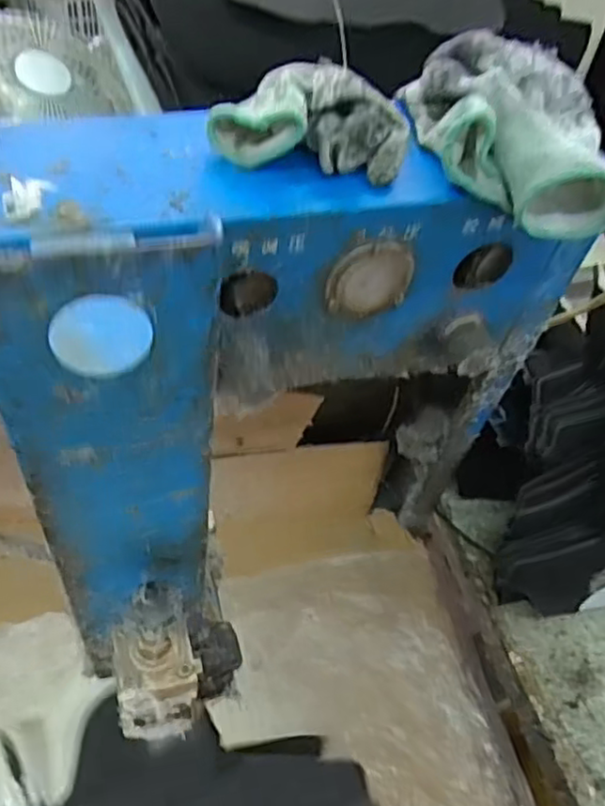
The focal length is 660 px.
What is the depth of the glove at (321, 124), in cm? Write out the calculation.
Edges: (209, 111), (410, 138)
True size: about 11.8 cm
Size in the image = sqrt((410 - 209)^2 + (138 - 111)^2) = 203 px
Distance = focal length * true size / size in the image = 660 * 11.8 / 203 = 38.4 cm
